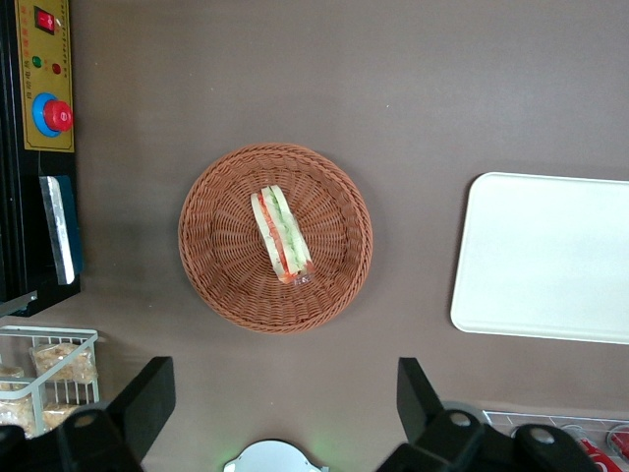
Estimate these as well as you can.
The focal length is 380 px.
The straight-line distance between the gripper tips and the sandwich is three hundred forty-seven millimetres.
